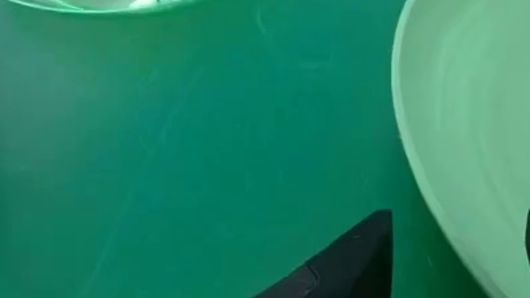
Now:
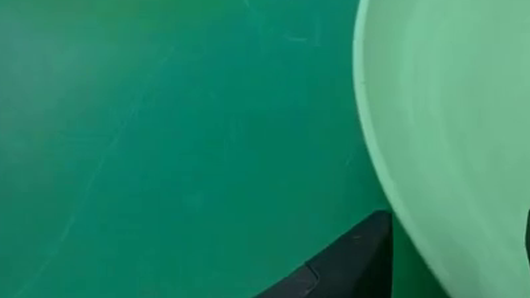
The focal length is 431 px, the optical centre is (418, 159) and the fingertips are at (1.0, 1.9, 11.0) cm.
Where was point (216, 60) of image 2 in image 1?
[235, 89]
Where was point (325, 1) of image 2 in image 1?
[338, 30]
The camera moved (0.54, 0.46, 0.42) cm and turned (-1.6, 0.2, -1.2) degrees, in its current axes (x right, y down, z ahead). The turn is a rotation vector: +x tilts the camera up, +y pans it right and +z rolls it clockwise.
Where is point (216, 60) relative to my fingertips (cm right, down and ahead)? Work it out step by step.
Match in image 1: (235, 89)
Lens distortion: small
With the camera's turn undone = (235, 89) rotated by (1.6, -0.2, 1.2) degrees = (234, 73)
Parallax in x = 234 - 216 = 18 px
Pixels from centre = 234 - 418 = -184 px
Depth = (focal length * move right - pixels from centre * move ahead) / parallax = (431 * 0.54 - (-184) * 0.42) / 18 = (232.74 - (-77.28)) / 18 = 310.02 / 18 = 17.2 cm
Right of the camera = (x - centre x) * depth / focal length = (216 - 418) * 17.2 / 431 = -8.1 cm
Down from the camera = (y - centre y) * depth / focal length = (60 - 159) * 17.2 / 431 = -4.0 cm
From the fingertips = (right, down, depth) - fingertips = (-8.1, -4.0, 17.2) - (1.0, 1.9, 11.0) = (-9.1, -5.9, 6.2) cm
Would closing now pinch that exact spot? no
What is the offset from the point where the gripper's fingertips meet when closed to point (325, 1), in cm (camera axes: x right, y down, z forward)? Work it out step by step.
Match in image 1: (338, 30)
Lens distortion: small
With the camera's turn undone = (338, 30) rotated by (1.6, -0.2, 1.2) degrees = (339, 15)
Parallax in x = 339 - 325 = 14 px
Pixels from centre = 339 - 418 = -79 px
Depth = (focal length * move right - pixels from centre * move ahead) / parallax = (431 * 0.54 - (-79) * 0.42) / 14 = (232.74 - (-33.18)) / 14 = 265.92 / 14 = 19.0 cm
Right of the camera = (x - centre x) * depth / focal length = (325 - 418) * 19.0 / 431 = -4.1 cm
Down from the camera = (y - centre y) * depth / focal length = (1 - 159) * 19.0 / 431 = -7.0 cm
From the fingertips = (right, down, depth) - fingertips = (-4.1, -7.0, 19.0) - (1.0, 1.9, 11.0) = (-5.1, -8.9, 8.0) cm
Would closing now pinch that exact spot? no
